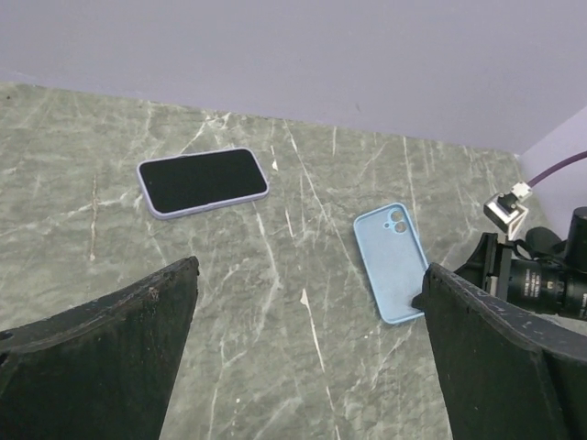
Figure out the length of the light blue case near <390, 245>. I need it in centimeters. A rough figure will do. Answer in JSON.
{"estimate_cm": 16}

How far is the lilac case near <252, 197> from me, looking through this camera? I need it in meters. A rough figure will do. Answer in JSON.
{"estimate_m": 0.51}

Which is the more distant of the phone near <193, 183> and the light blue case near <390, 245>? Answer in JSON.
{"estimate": "light blue case"}

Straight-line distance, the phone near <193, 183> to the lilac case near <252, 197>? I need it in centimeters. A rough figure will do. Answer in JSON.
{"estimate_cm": 8}

